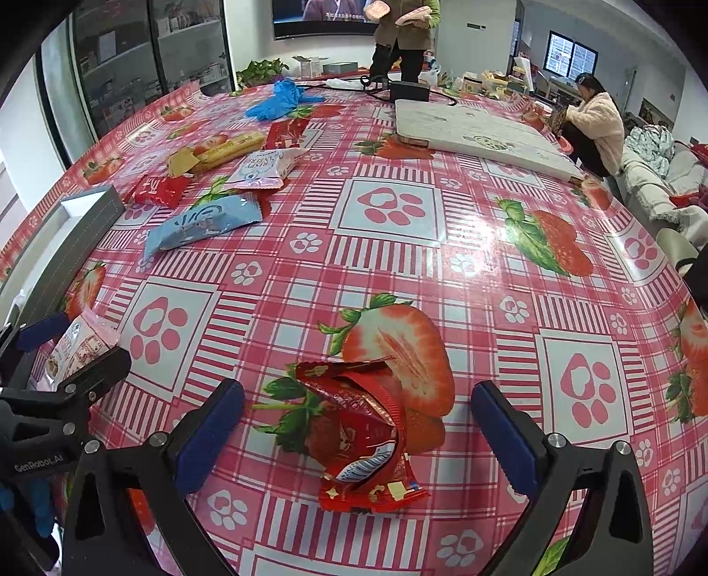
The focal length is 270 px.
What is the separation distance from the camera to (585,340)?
4.85 inches

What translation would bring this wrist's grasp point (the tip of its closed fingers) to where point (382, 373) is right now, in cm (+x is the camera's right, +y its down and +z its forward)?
(0.8, -1.2, -3.6)

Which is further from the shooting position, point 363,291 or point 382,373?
point 363,291

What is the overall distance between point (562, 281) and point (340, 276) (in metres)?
0.150

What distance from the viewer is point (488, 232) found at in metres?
0.172

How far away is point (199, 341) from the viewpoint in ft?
0.412

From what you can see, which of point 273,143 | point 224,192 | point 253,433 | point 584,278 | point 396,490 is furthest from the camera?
point 273,143

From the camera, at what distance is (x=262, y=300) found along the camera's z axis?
14.0 cm

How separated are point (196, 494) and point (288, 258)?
0.449ft

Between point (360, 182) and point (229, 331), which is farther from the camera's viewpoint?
point (360, 182)

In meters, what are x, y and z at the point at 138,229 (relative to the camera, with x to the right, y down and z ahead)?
(-0.200, -0.067, 0.184)

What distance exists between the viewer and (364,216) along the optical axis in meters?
0.178

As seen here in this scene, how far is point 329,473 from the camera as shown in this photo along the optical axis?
71mm

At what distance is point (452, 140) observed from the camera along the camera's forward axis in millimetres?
241

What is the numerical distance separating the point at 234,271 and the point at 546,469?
0.571 feet

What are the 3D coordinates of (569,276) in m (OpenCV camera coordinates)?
(0.152, -0.019, 0.151)

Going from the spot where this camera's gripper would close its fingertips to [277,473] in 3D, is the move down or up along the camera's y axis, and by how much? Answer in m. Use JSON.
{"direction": "down", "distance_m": 0.033}

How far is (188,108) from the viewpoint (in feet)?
1.450

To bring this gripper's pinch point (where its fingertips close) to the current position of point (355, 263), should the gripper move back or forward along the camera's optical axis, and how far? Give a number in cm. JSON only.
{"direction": "forward", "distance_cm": 2.5}

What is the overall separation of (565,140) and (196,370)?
177.2cm

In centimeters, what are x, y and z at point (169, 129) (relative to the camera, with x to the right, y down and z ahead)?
(-39.1, -36.0, 38.0)

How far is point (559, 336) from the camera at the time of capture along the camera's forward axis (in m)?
0.126

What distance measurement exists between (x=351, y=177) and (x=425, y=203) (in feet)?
0.216

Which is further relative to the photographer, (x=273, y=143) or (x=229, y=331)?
(x=273, y=143)

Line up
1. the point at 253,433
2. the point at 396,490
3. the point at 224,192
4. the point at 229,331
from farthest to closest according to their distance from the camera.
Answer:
1. the point at 224,192
2. the point at 229,331
3. the point at 253,433
4. the point at 396,490

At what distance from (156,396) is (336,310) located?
10.7cm

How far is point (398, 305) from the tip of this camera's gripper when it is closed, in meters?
0.042
